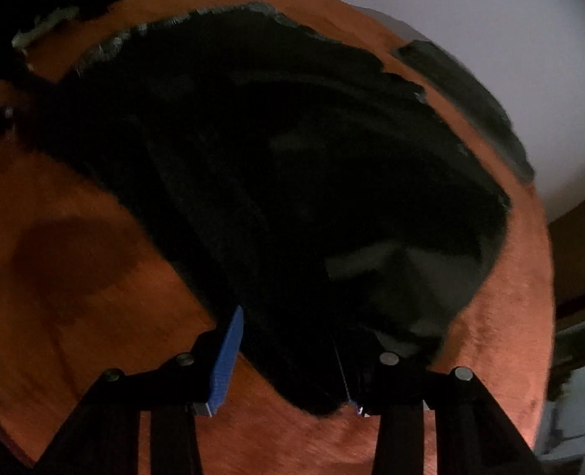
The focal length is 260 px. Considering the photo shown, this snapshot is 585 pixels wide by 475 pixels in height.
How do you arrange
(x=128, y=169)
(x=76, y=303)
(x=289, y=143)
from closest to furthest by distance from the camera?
(x=76, y=303) < (x=128, y=169) < (x=289, y=143)

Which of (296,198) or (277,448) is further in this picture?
(296,198)

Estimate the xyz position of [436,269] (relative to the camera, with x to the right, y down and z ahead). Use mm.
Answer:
(114, 25, 180)

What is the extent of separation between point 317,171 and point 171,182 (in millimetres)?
100

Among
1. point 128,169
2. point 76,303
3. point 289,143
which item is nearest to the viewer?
point 76,303

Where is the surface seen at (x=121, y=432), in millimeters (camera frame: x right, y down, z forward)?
(-45, 52, 42)

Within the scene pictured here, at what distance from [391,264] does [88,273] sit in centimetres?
18.2

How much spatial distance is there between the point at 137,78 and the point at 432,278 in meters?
0.30

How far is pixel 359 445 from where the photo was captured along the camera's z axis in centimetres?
11.6

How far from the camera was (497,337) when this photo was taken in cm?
18.8

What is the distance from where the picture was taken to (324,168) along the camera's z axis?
0.601 feet

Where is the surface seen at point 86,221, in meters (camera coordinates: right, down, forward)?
(-0.112, -0.009, 0.108)

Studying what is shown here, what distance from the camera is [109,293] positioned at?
0.10 metres

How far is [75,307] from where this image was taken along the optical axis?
3.38 inches

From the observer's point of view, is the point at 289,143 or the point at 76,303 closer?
the point at 76,303

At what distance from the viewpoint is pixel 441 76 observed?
49.0 cm

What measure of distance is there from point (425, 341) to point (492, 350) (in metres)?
0.12

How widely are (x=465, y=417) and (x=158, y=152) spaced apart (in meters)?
0.20

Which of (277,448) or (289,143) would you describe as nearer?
(277,448)

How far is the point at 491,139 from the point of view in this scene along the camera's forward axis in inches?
18.38

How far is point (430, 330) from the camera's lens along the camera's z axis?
15.8cm

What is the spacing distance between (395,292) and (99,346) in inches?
6.80

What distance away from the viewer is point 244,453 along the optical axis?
9.5cm
